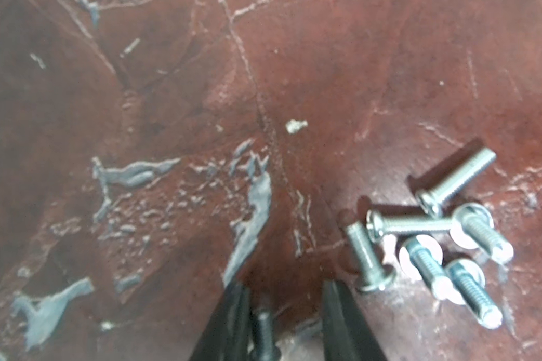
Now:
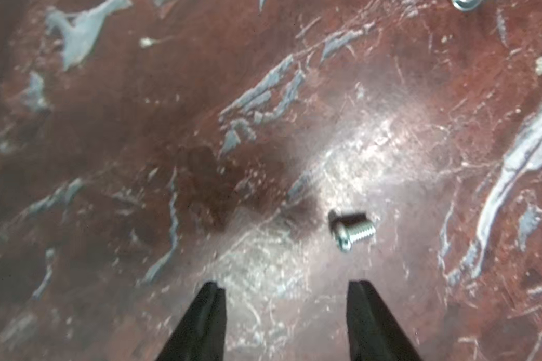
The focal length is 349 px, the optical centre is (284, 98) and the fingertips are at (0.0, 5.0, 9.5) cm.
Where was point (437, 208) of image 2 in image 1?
out of view
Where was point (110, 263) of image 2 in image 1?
out of view
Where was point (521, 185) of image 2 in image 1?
out of view
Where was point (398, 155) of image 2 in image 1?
out of view
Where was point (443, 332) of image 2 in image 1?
out of view
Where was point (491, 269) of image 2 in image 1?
out of view
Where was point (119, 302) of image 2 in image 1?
out of view
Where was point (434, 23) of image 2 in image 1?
[424, 312]
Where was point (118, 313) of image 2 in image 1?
out of view
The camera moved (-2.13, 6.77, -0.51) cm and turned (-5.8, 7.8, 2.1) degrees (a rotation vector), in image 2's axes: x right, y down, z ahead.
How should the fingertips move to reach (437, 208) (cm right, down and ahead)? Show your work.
In image 1: out of view, so can't triangulate
Estimated depth ≈ 12.5 cm
Right of the camera ≈ 5.5 cm
Down from the camera ≈ 3.7 cm
From the fingertips = (right, down, depth) - fingertips = (5.5, 3.7, 12.5) - (0.0, 5.0, 9.5) = (5.5, -1.3, 3.0) cm
Is that point where the fingertips would close? no
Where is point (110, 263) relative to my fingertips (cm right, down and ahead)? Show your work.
In image 1: out of view, so can't triangulate
Estimated depth ≈ 11.1 cm
Right of the camera ≈ -5.6 cm
Down from the camera ≈ 4.9 cm
From the fingertips = (right, down, depth) - fingertips = (-5.6, 4.9, 11.1) - (0.0, 5.0, 9.5) = (-5.6, -0.1, 1.6) cm
Is that point where the fingertips would close? no
